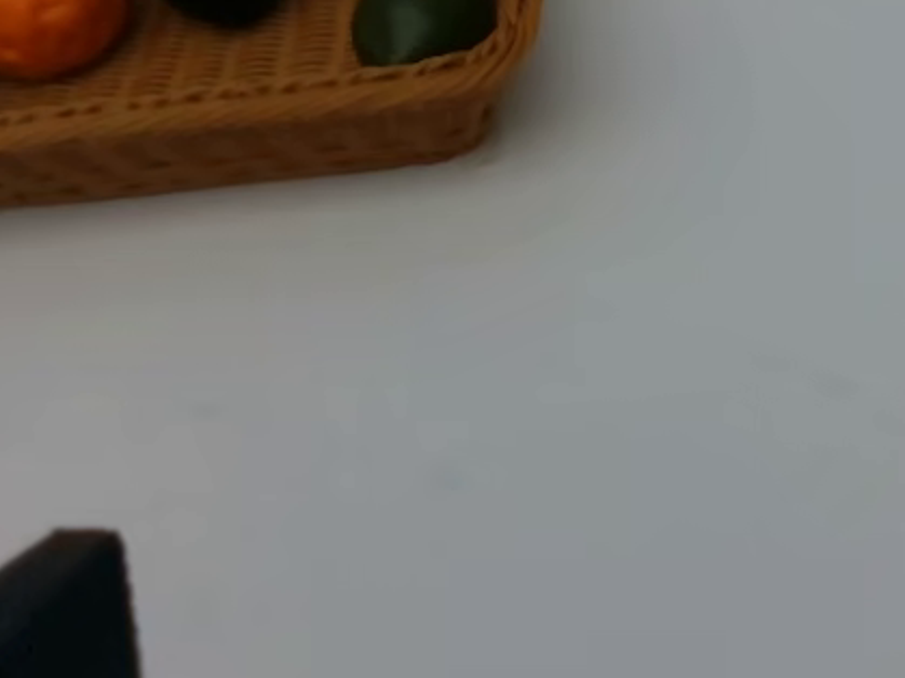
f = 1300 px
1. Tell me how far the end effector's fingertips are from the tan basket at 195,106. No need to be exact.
Distance from the claw tips to the tan basket is estimated at 41 centimeters.
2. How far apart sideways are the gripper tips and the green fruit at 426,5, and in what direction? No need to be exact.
Centering the tool tip on the green fruit at 426,5 calls for a sideways translation of 7 centimeters to the left.
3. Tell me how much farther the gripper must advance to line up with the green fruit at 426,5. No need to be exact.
Moving straight along its axis, the tool tip reaches the level of the green fruit at 426,5 after 42 centimeters.
